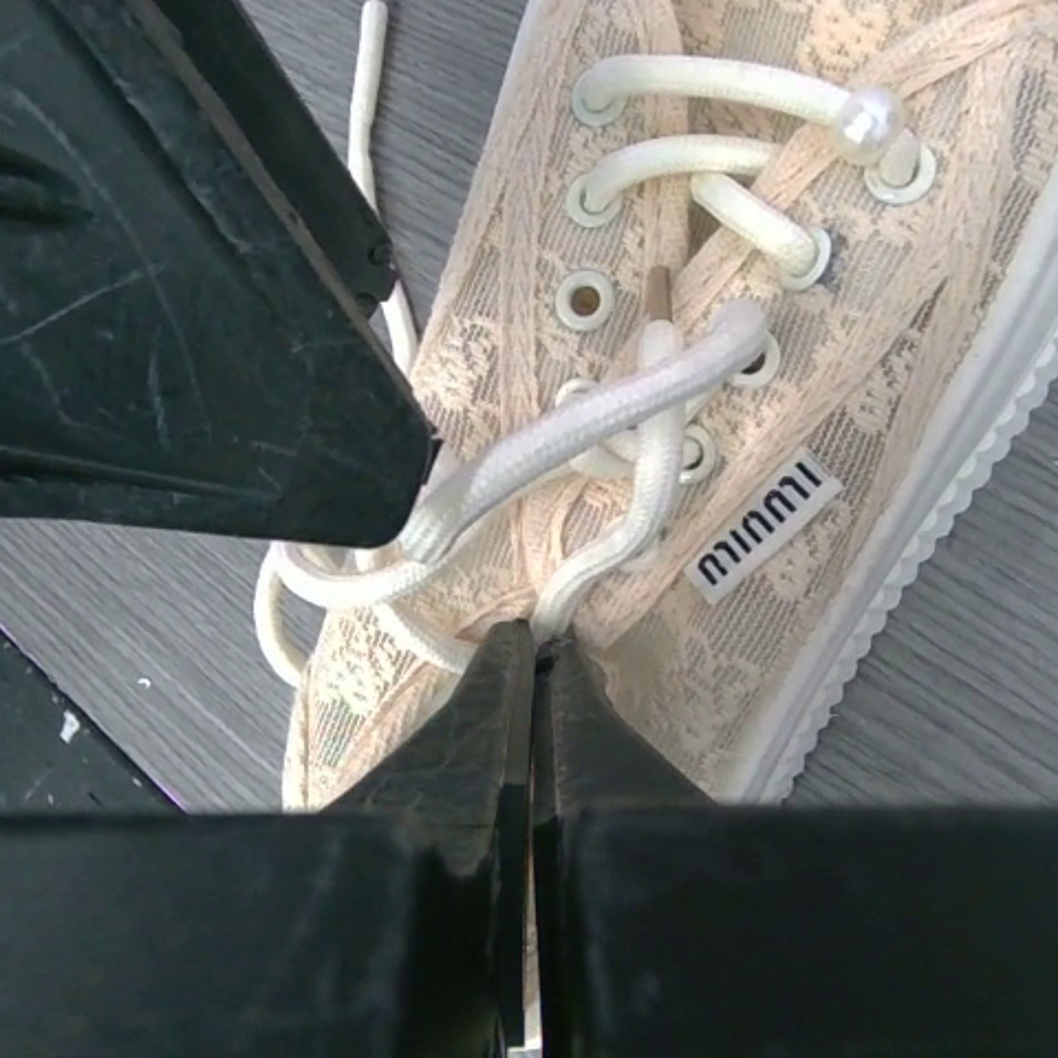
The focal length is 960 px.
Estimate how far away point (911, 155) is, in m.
0.12
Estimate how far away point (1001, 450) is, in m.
0.16
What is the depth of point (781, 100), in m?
0.12
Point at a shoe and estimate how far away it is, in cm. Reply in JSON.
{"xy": [810, 192], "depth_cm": 13.0}
